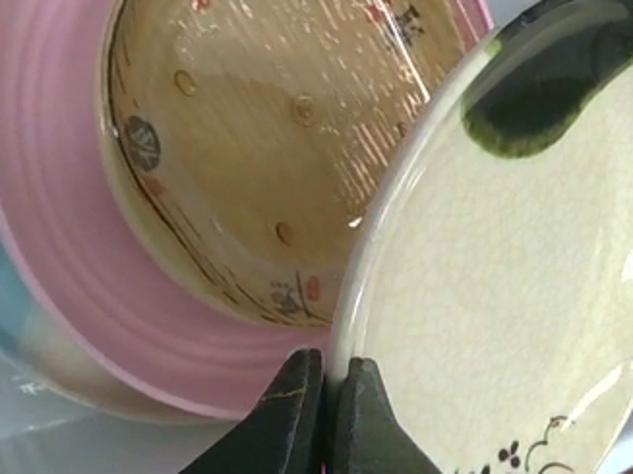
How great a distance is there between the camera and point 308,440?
9.8 cm

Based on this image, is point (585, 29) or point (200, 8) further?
point (200, 8)

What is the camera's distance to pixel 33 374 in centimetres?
24.1

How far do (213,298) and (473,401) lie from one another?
0.092 m

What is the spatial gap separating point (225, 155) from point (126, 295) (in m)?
0.057

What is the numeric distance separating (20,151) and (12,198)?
1.3 cm

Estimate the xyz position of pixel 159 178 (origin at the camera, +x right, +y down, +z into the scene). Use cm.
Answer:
(-4.9, -1.8, 24.4)

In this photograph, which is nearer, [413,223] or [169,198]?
[413,223]

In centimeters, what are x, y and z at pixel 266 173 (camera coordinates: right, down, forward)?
(-1.7, -2.2, 26.6)

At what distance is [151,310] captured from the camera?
242 millimetres

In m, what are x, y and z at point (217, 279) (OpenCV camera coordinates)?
(-0.031, 0.014, 0.247)

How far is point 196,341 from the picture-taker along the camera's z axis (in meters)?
0.249

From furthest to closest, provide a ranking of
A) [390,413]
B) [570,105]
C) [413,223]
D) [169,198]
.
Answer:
[169,198]
[570,105]
[413,223]
[390,413]

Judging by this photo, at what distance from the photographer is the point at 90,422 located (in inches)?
11.66

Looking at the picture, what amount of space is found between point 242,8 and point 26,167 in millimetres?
90

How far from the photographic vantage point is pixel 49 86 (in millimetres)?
220

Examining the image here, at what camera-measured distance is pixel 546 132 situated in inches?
7.04

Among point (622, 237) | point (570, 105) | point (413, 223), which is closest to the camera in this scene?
point (413, 223)

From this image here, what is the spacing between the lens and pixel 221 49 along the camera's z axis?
0.256 meters

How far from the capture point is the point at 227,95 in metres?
0.258

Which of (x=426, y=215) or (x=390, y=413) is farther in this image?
(x=426, y=215)

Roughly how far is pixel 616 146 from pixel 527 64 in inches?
2.19
